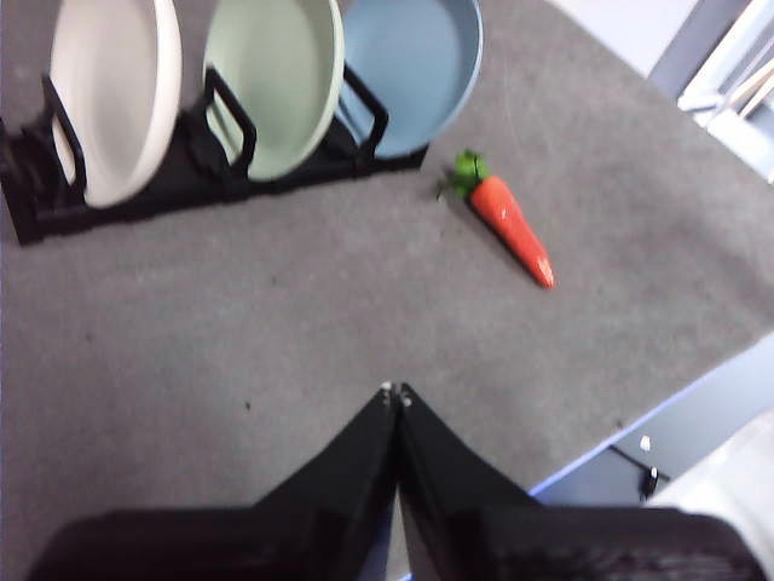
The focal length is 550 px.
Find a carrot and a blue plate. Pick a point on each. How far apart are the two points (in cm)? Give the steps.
Carrot: pixel (490, 196), depth ≈ 59.0 cm
Blue plate: pixel (415, 51), depth ≈ 58.0 cm
Offset across the image ≈ 17.1 cm
Depth offset = 59.0 − 58.0 = 1.0 cm
Total distance = √(offset across the image² + depth offset²) = √(17.1² + 1.0²) = 17.1 cm
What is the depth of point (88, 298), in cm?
41.6
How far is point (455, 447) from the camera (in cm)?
9.8
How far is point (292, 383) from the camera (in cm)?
42.0
